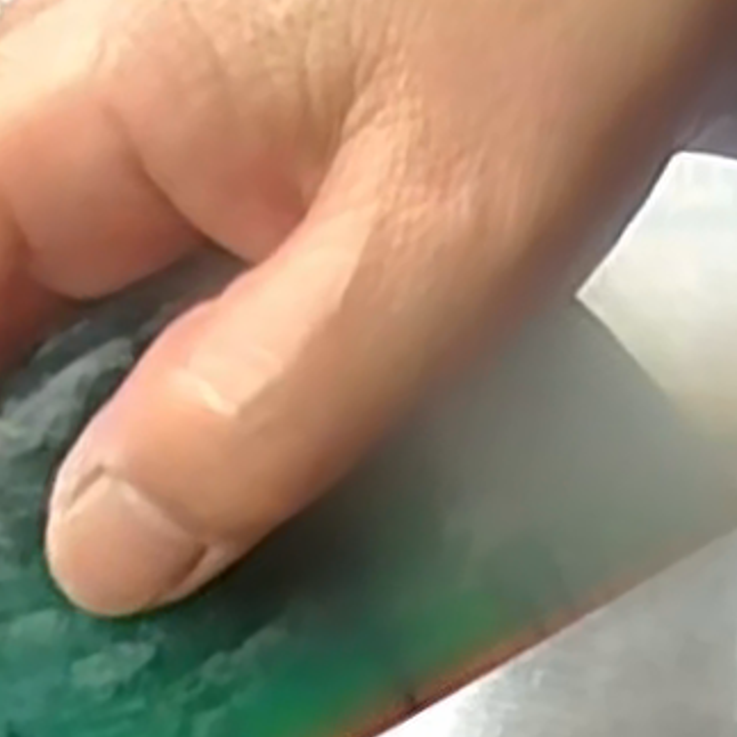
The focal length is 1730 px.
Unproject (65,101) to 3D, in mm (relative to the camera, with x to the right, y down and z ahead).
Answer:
(-30, -27, 176)

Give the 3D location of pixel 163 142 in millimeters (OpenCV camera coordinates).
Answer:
(-21, -23, 178)

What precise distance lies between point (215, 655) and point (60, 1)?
73 mm

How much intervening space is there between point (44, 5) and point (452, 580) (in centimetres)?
8.0

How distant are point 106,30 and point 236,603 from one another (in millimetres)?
65

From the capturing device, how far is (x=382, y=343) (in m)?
0.175

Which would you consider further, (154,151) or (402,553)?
(402,553)

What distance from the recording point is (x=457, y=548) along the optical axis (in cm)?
20.4

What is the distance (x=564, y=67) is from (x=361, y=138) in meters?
0.023

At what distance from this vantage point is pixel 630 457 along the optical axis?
211 mm

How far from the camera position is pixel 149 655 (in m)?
0.194

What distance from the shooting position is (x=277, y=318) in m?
0.175

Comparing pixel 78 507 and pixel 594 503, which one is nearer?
pixel 78 507

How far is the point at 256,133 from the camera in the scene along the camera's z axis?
180 mm

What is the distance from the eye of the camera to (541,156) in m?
0.177

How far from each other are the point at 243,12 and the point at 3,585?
0.220ft

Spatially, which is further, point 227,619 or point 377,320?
point 227,619

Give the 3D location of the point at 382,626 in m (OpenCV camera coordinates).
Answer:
(0.002, 0.030, 0.202)

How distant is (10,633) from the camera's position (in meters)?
0.192

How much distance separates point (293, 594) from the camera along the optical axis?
0.199 metres

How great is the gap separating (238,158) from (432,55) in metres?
0.023
